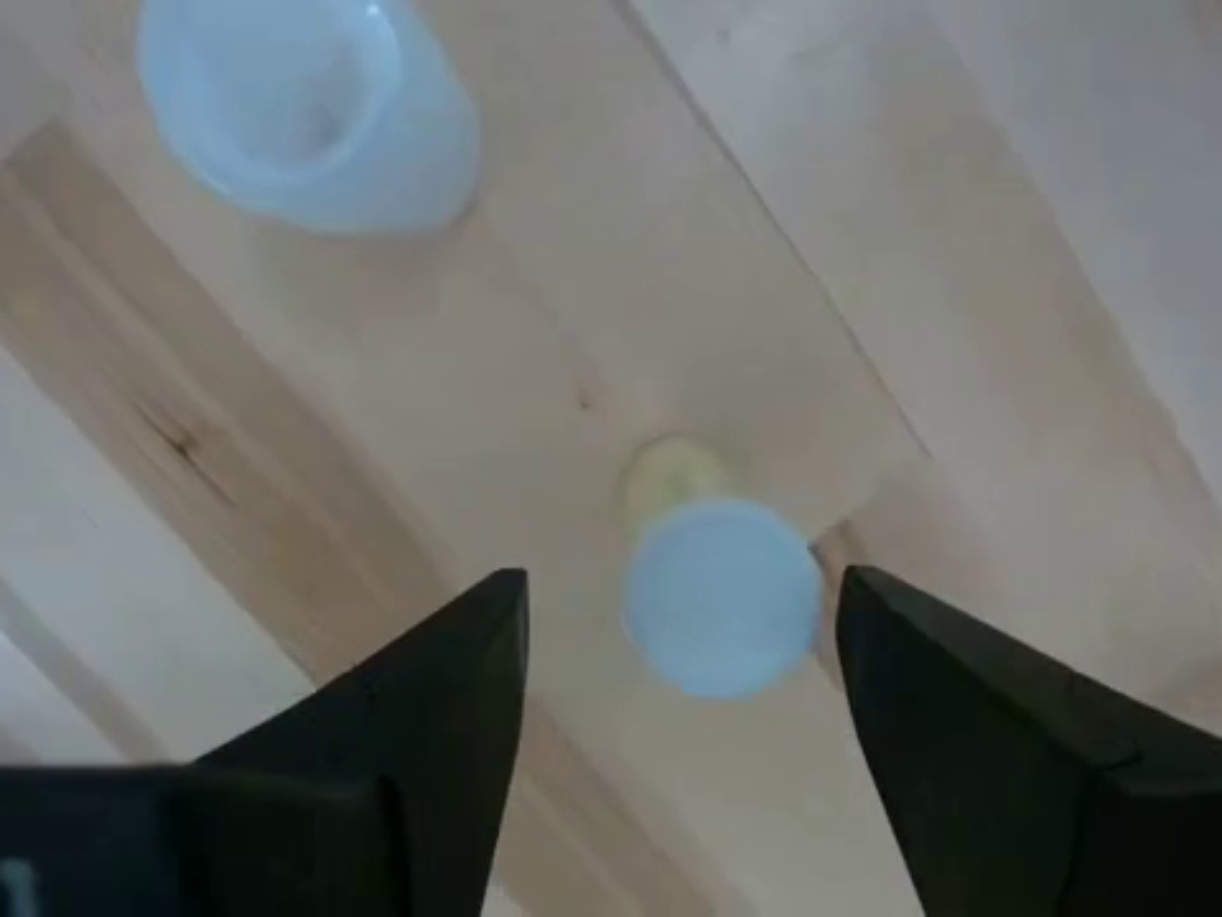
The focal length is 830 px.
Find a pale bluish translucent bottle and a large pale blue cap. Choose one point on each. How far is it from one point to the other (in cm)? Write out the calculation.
Pale bluish translucent bottle: at (314, 113), depth: about 9.9 cm
Large pale blue cap: at (721, 589), depth: about 11.2 cm
Offset across the image: about 7.8 cm
Depth offset = 11.2 - 9.9 = 1.3 cm
Straight-line distance = sqrt(offset across the image^2 + depth offset^2) = sqrt(7.8^2 + 1.3^2) = 7.9 cm
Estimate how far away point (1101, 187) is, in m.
0.162
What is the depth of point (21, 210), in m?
0.155
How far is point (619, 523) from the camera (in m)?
0.175
